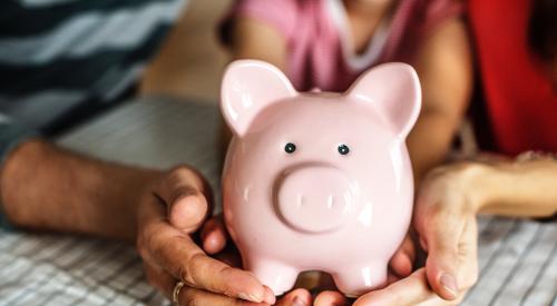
- Camera-to-pink piggy bank at (319, 174) range?
a: 62.2 cm b: 31.5 cm
- a
- Checking: how far is the point at (321, 159) from my camera right now?
a: 42.6 cm b: 63.2 cm
- b
- 200 cm: is the point at (433, 253) farther than that from the camera?
a: Yes b: No
- b
- How far does the camera sit from the point at (129, 180)?
a: 82.3 cm b: 172.7 cm c: 56.9 cm d: 119.3 cm
- a
- What is the direct line distance between the pink piggy bank at (319, 174) and the point at (321, 159)? I need it in cm.
- 1.3 cm.
- The point at (241, 228) and the point at (433, 253): distance?
a: 35.5 cm b: 17.5 cm c: 12.3 cm d: 24.9 cm
- c
